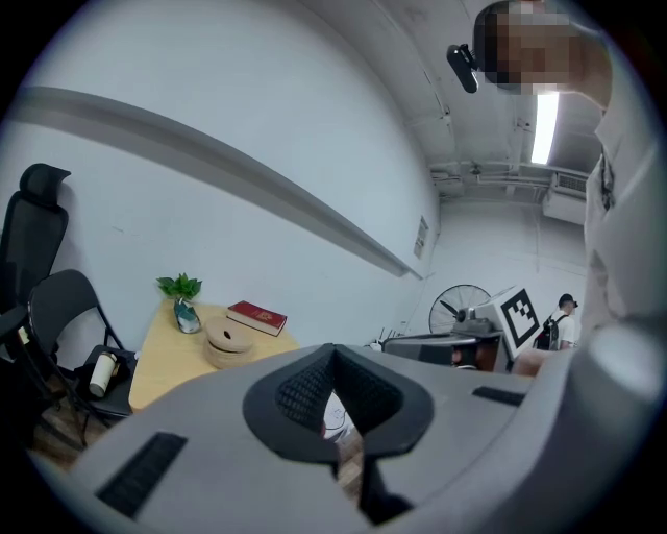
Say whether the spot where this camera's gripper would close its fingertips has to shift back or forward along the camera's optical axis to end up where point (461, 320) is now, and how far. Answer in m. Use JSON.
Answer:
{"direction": "forward", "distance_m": 0.071}

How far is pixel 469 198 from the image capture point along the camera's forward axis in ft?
7.472

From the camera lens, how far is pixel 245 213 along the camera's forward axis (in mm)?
773

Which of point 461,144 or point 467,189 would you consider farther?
point 467,189

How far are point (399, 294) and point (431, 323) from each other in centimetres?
73.7

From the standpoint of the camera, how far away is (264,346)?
1.922 ft

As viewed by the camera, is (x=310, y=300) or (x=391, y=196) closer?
(x=310, y=300)

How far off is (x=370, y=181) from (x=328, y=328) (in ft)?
4.297

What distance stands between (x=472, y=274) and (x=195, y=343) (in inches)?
125.30

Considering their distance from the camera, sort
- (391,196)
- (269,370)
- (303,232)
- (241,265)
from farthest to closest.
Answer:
(391,196)
(303,232)
(241,265)
(269,370)

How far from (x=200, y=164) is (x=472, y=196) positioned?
3.706m

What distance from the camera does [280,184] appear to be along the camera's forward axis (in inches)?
32.08

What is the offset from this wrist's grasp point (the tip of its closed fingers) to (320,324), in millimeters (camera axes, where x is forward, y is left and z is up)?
(1192, 124, -447)

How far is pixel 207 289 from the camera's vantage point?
70.7 cm

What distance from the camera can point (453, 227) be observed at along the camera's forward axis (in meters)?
2.453

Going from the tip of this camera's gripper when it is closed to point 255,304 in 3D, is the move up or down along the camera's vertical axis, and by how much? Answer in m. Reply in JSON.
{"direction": "down", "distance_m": 0.179}

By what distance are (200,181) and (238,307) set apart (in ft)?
2.197

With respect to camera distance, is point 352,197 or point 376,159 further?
point 376,159

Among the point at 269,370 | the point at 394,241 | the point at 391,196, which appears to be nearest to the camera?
the point at 269,370

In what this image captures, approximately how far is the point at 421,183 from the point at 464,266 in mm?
1528

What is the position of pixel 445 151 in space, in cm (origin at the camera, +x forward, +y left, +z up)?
(168.4, -160.8, 166.3)

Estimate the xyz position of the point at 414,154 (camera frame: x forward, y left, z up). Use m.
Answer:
(1.660, -1.041, 1.455)

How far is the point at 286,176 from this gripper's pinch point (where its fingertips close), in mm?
842

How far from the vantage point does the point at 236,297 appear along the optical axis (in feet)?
2.680

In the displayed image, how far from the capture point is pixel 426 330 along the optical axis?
2283 millimetres

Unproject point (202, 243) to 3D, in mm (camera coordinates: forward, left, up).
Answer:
(657, 664, 118)

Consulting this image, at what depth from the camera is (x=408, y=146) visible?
1.524 metres
